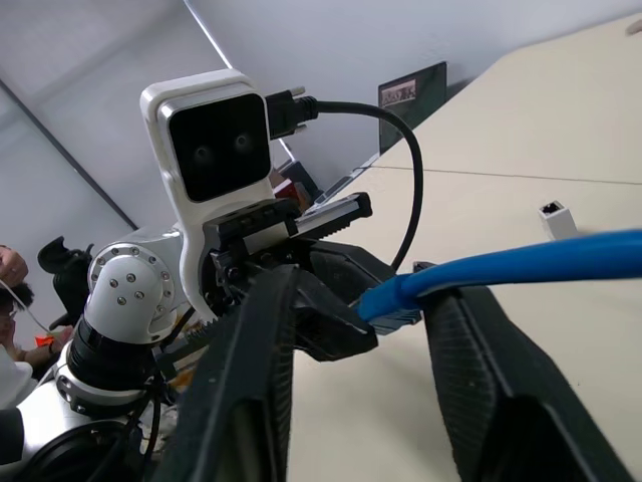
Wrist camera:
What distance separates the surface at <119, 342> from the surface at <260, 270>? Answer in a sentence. Measured point to point, the surface at <119, 342> and the surface at <260, 270> are 156 mm apart.
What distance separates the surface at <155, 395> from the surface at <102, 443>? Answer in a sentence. Measured point to point, the surface at <155, 395> and the surface at <102, 443> are 46 mm apart.
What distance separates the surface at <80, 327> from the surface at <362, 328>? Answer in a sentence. Measured point to point, the surface at <80, 327> and the surface at <362, 328> are 243 mm apart.
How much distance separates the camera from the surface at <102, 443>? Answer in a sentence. Measured from the camera, the surface at <102, 443> is 275 mm away.
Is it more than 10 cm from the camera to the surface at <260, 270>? Yep.
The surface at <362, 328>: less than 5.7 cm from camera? Nope.
